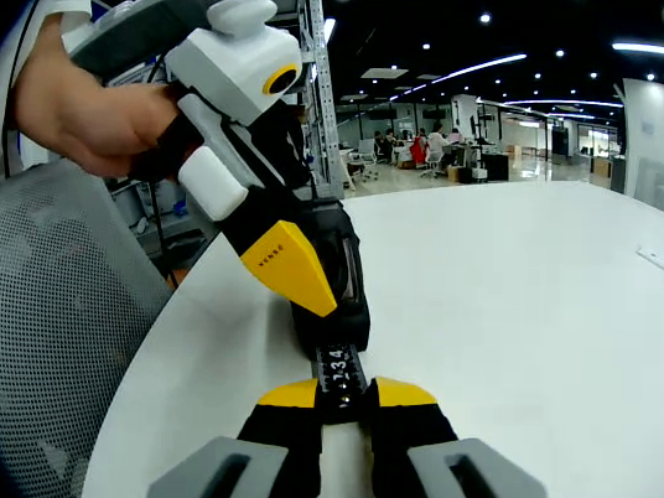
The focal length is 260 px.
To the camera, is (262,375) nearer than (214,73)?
No

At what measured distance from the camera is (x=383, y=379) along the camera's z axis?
0.320ft

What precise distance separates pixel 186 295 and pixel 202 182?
0.201 m

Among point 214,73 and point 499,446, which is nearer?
point 499,446

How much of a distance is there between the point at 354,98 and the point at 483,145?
3108 mm

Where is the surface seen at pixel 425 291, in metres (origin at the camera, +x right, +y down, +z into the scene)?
(0.075, 0.034, 0.200)

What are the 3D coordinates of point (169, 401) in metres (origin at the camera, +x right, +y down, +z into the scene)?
(-0.105, 0.094, 0.121)

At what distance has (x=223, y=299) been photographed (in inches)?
9.22

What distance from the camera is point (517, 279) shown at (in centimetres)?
18.7

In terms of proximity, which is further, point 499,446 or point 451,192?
point 451,192

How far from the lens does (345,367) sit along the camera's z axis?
124 mm

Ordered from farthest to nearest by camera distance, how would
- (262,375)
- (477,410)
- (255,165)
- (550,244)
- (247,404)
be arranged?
1. (550,244)
2. (255,165)
3. (262,375)
4. (247,404)
5. (477,410)

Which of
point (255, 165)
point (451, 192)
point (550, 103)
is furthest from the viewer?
point (550, 103)

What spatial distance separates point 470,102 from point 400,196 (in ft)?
20.697

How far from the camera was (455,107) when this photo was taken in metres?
5.047

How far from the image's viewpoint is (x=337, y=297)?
13.8cm

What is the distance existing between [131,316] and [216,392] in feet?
0.483

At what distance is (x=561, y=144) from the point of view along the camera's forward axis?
3.937 m

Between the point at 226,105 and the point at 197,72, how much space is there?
28 millimetres

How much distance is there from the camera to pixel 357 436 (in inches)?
3.85

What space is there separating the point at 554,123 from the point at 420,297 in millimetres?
7292

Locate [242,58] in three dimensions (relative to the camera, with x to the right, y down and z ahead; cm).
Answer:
(-4.9, -10.1, 10.6)

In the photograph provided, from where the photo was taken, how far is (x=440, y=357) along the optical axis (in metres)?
0.134
